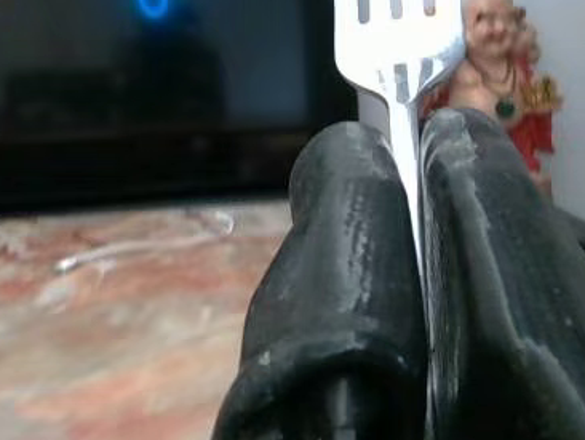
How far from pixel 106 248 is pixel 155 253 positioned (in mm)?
67

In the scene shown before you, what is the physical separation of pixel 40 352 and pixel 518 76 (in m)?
1.09

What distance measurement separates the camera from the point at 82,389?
17.28 inches

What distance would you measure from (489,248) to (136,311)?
520mm

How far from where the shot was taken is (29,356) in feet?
1.61

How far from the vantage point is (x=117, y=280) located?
62.7 cm

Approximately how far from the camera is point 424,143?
0.09 meters

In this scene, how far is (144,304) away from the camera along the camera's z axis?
22.35 inches

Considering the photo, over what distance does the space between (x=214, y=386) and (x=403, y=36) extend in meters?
0.36

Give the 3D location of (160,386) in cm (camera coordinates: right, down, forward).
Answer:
(-8.7, 11.0, 43.4)

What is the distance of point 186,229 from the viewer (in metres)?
0.79

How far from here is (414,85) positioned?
105 millimetres

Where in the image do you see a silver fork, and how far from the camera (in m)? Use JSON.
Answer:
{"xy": [398, 45], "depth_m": 0.109}

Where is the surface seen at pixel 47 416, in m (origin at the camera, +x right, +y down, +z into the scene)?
(-0.151, 0.121, 0.408)

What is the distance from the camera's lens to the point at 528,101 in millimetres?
1260
